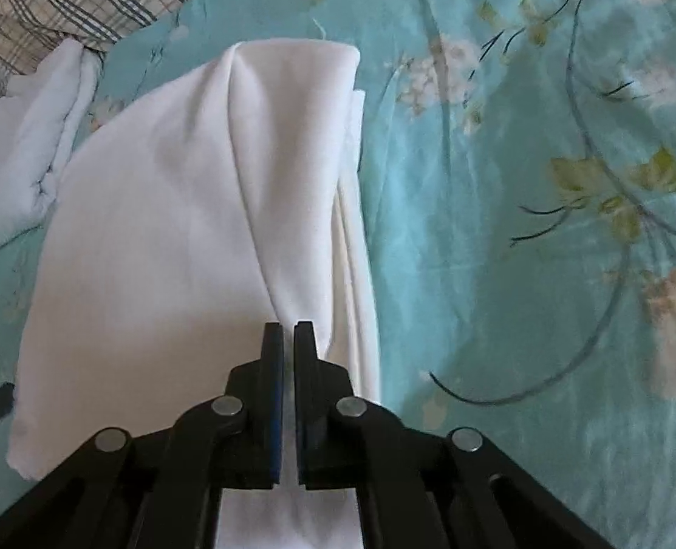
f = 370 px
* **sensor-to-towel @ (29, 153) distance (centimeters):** 38.1
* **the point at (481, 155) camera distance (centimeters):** 18.0
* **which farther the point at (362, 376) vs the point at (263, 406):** point at (362, 376)
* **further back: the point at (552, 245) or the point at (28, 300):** point at (28, 300)
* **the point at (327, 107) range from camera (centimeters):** 15.6
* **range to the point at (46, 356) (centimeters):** 17.6
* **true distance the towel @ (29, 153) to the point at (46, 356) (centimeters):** 39.9
